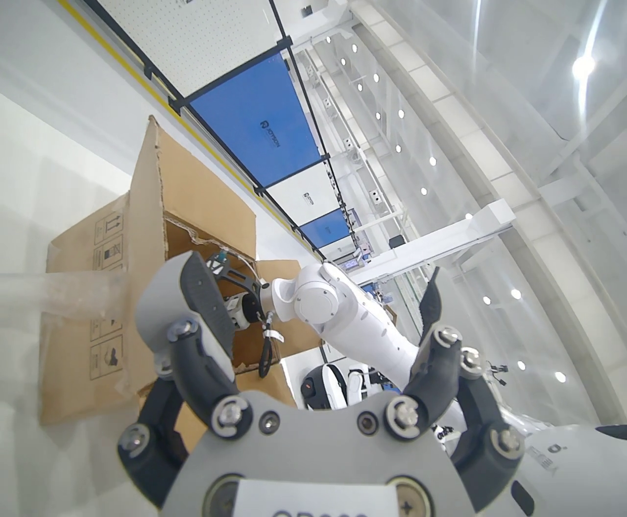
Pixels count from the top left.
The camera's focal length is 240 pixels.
Where along the depth axis is point x=504, y=81, counting from the camera?
(A) 8.0 meters
(B) 3.6 meters
(C) 17.6 meters
Answer: (B) 3.6 meters
Estimate the depth separation of the blue wall panel located at x=254, y=122 relative to the white label located at x=313, y=499.
(A) 2.3 meters
(B) 4.5 meters
Answer: (A) 2.3 meters
Which is further off, point x=372, y=448 or point x=130, y=376?
(A) point x=372, y=448
(B) point x=130, y=376
Answer: (B) point x=130, y=376
From the blue wall panel located at x=254, y=122, how far is the white label located at x=313, y=499?
(A) 2.8 meters
(B) 7.6 meters
(C) 1.7 meters
(D) 4.6 meters
Answer: (A) 2.8 meters
How far does point x=320, y=62 lie from the point of view of this shot?
(A) 3.2 meters
(B) 6.7 meters
Answer: (B) 6.7 meters
For this image, determine the depth of point x=211, y=88.
(A) 2.0 meters
(B) 2.8 meters
Answer: (A) 2.0 meters
